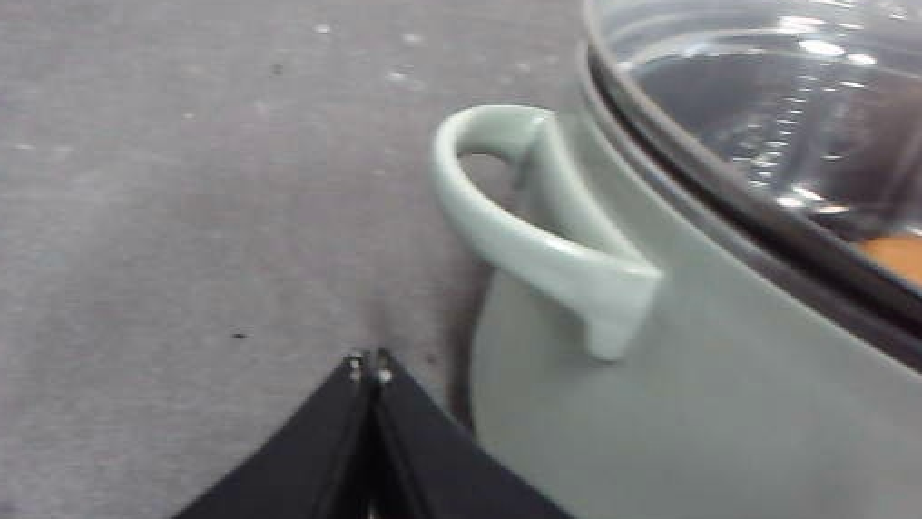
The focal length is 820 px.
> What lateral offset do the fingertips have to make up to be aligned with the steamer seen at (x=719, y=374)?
7.0 centimetres right
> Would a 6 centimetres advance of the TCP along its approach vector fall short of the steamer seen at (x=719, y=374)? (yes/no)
no
